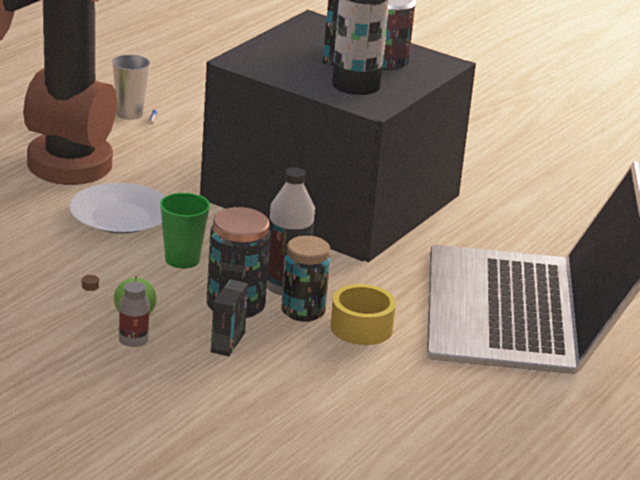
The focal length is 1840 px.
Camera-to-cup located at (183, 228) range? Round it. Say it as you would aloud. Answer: two hundred seventy-eight centimetres
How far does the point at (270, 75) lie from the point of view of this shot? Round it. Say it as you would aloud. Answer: two hundred eighty-eight centimetres
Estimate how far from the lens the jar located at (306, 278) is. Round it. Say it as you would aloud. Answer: two hundred sixty-seven centimetres
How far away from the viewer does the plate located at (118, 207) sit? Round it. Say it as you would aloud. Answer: two hundred ninety-seven centimetres
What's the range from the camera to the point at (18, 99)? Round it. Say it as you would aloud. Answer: three hundred thirty centimetres
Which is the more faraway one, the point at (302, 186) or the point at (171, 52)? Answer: the point at (171, 52)
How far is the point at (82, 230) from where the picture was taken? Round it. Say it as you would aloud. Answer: two hundred ninety centimetres
